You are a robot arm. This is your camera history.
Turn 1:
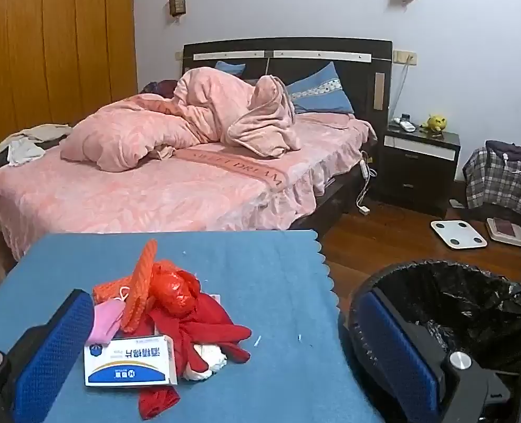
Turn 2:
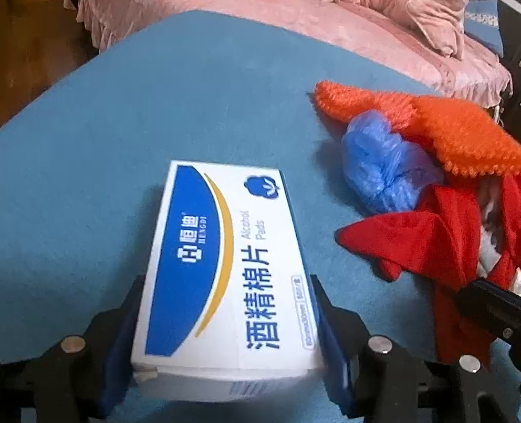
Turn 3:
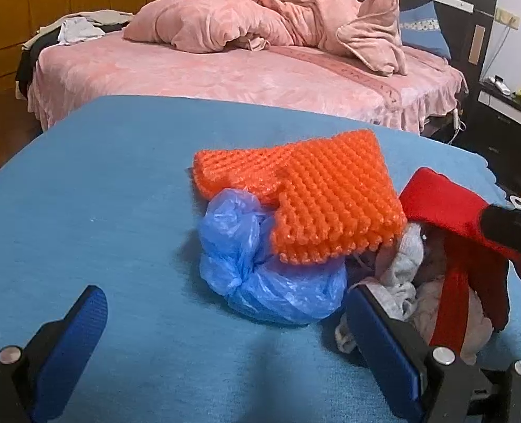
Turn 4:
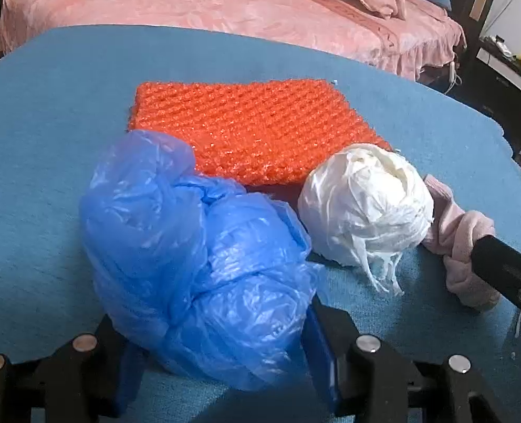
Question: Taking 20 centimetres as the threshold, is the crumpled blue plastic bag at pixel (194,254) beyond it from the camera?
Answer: No

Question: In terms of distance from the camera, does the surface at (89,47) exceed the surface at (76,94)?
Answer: Yes

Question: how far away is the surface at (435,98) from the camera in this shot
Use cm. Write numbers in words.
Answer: Thirty-two centimetres

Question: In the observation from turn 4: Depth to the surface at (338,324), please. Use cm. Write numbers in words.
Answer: Nine centimetres

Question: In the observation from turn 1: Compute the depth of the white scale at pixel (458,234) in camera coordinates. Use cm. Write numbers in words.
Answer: One hundred fifty-nine centimetres

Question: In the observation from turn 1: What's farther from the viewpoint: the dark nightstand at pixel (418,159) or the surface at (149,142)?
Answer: The dark nightstand at pixel (418,159)

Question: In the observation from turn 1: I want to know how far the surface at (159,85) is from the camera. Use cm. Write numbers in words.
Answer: Two hundred three centimetres

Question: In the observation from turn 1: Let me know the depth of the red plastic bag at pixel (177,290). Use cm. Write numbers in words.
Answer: Thirty-five centimetres

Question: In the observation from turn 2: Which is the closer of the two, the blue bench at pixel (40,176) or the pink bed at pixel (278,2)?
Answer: The blue bench

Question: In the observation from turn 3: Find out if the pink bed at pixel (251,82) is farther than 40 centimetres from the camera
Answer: Yes

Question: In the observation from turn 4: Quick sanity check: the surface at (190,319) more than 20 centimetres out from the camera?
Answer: No

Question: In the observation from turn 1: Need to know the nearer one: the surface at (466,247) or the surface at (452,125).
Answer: The surface at (466,247)

